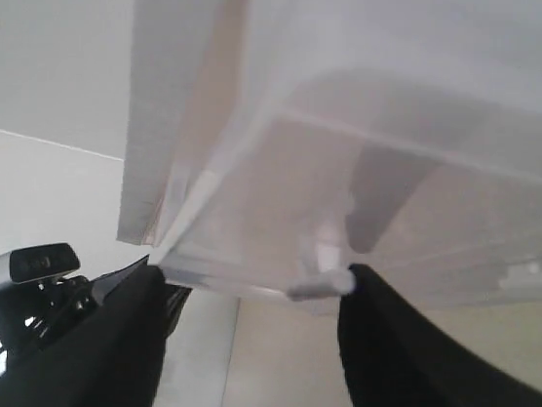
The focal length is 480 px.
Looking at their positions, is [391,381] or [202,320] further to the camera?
[202,320]

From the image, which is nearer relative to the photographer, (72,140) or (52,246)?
(52,246)

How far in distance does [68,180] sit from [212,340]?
40.7 cm

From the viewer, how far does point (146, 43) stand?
112 mm

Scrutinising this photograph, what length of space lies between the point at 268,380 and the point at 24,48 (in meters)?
0.542

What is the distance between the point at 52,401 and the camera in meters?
0.064

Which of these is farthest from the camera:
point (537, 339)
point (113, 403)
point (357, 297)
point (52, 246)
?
point (52, 246)

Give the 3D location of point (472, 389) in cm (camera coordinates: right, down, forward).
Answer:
(2.8, 2.6, 7.1)

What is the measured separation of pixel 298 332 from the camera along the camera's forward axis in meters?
0.612

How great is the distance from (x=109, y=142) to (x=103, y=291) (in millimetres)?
623

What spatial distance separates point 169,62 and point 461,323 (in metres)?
0.287

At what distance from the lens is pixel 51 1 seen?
1.610ft

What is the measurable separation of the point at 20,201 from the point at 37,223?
51 millimetres

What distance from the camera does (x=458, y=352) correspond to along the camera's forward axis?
0.269 feet

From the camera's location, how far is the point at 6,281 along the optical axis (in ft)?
0.990

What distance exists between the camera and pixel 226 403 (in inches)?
33.79

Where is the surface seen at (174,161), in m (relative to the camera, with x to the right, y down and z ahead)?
(-0.037, -0.016, 0.182)

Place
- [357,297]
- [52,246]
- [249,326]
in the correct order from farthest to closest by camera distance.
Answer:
1. [249,326]
2. [52,246]
3. [357,297]

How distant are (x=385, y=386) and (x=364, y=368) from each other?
0.49 inches

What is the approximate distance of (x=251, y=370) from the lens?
76.8cm

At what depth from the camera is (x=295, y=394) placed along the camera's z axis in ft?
1.888

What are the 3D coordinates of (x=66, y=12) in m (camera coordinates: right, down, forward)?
(-0.222, -0.207, 0.506)

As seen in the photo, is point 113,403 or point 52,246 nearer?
point 113,403
